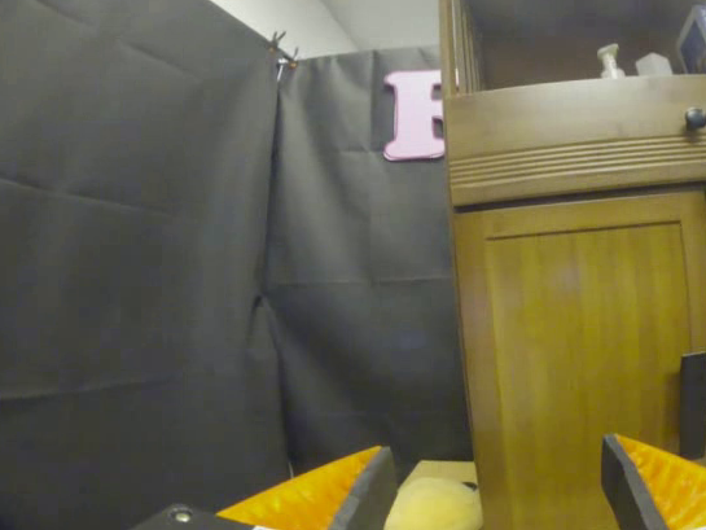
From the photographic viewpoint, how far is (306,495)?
0.363ft

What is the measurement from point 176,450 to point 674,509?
867 millimetres

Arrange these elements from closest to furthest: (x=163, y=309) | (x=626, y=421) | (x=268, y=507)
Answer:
(x=268, y=507), (x=626, y=421), (x=163, y=309)

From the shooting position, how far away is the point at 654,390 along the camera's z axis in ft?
0.98

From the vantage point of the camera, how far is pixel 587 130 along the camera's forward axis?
338 mm

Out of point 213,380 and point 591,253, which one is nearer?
point 591,253

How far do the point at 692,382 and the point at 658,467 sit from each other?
285mm

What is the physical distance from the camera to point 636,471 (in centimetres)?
9.2

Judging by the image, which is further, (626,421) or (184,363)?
(184,363)

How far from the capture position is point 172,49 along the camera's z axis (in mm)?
876

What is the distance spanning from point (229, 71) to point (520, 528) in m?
1.33

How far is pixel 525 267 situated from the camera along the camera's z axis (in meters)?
0.35

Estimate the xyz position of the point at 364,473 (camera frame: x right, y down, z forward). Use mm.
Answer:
(-2, 80, 126)

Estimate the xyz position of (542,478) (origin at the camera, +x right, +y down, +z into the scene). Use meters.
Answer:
(0.169, 0.252, 0.337)

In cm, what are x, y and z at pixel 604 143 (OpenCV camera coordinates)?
(23.6, -13.6, 33.0)

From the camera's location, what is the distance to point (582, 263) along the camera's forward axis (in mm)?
333

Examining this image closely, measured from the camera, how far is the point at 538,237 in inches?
13.79

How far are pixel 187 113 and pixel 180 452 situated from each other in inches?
33.74

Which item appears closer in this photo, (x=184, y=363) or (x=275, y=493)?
(x=275, y=493)

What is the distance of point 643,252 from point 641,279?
3.0 cm

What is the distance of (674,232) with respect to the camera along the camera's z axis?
29.6 cm

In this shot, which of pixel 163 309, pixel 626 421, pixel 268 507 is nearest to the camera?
pixel 268 507

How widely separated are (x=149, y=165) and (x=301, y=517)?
907mm
